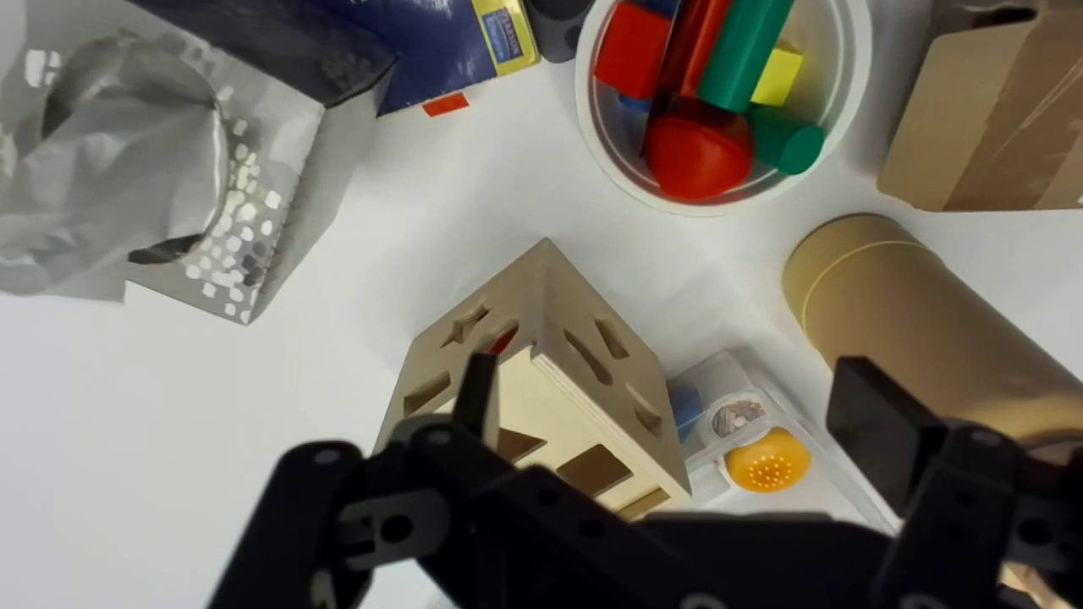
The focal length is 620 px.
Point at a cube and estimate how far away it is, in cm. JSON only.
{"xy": [551, 398], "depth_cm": 35.0}
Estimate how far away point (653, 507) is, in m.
0.39
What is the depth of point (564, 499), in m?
0.09
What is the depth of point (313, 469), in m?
0.10
